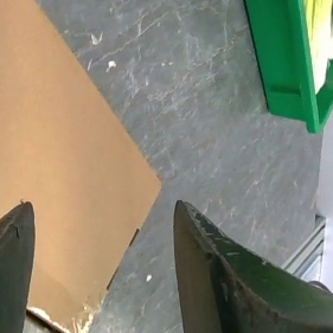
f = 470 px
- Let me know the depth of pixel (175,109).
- 16.4 inches
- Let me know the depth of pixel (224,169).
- 20.3 inches
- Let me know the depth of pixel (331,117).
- 31.8 inches
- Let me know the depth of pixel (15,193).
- 9.6 inches
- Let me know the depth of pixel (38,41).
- 9.4 inches
